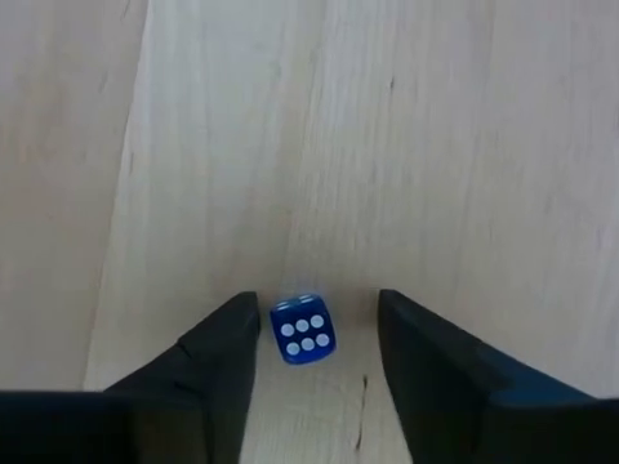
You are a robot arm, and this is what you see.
Lining my fingers up with the small blue die near column 301, row 320 takes a sideways move of 0.3 cm to the left.
